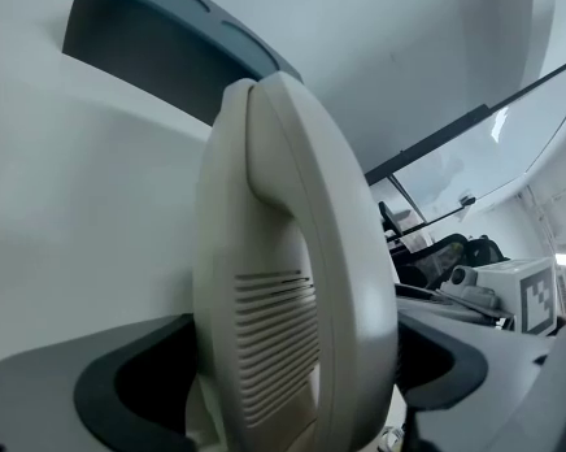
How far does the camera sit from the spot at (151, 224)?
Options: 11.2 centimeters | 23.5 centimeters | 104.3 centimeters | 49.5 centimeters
11.2 centimeters

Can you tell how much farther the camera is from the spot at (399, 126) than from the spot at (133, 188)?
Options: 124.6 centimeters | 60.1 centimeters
60.1 centimeters

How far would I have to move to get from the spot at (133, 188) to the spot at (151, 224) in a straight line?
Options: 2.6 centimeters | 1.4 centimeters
2.6 centimeters

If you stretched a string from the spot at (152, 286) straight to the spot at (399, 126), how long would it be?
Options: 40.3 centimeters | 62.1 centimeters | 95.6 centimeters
95.6 centimeters

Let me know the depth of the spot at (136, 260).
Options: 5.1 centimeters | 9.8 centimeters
9.8 centimeters

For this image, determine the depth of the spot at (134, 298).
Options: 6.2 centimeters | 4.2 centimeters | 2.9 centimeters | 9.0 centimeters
9.0 centimeters

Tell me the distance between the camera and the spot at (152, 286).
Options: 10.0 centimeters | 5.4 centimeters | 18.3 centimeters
10.0 centimeters

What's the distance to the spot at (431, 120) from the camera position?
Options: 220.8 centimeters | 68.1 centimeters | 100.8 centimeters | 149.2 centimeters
68.1 centimeters

